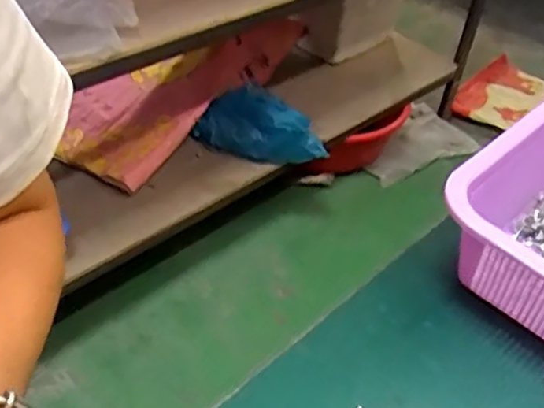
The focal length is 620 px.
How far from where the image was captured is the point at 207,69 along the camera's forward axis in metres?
1.438

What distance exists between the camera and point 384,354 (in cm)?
39.2

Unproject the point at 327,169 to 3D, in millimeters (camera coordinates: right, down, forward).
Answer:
(138, -86, 1566)

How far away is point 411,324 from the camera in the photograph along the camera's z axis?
0.410 m

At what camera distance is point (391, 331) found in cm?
40.6

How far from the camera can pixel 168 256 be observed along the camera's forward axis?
134.4 centimetres

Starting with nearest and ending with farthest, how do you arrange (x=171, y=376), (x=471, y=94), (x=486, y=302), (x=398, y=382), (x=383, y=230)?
1. (x=398, y=382)
2. (x=486, y=302)
3. (x=171, y=376)
4. (x=383, y=230)
5. (x=471, y=94)

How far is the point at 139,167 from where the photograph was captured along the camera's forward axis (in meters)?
1.255

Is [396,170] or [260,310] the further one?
[396,170]

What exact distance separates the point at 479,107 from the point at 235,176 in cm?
90.4

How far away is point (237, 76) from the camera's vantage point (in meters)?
1.474

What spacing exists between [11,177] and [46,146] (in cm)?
2.8

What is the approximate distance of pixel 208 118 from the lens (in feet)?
4.467

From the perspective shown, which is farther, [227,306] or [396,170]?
[396,170]

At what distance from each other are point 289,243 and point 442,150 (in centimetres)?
53.3

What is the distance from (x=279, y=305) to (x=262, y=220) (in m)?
0.229

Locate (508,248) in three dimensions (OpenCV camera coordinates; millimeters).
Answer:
(134, 25, 358)

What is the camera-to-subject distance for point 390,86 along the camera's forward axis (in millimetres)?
1625

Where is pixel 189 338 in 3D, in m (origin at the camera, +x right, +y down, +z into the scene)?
(-0.167, 0.271, 1.243)

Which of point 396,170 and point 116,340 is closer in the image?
point 116,340

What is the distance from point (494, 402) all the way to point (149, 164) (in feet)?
3.267

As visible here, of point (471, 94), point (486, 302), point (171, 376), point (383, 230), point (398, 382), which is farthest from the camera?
point (471, 94)

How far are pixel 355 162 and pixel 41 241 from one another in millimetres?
1280
